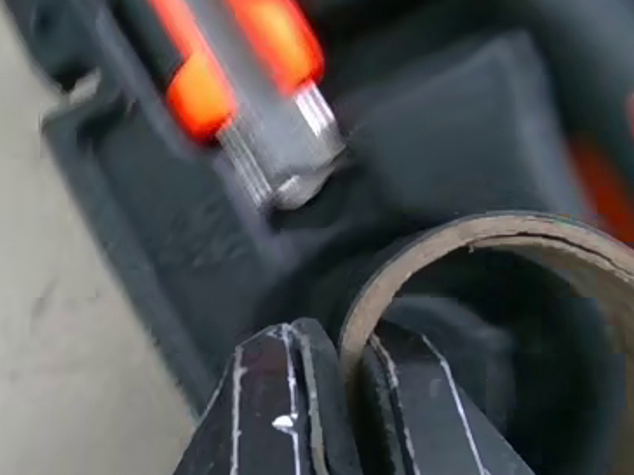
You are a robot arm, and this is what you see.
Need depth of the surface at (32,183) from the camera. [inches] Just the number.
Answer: 5.7
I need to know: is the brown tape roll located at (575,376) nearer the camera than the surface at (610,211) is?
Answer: yes
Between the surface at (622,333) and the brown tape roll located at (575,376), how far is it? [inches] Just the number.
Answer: 0.4
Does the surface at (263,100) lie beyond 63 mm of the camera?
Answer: yes
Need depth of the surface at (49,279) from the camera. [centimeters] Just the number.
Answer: 14.0
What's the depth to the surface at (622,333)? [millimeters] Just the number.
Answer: 97
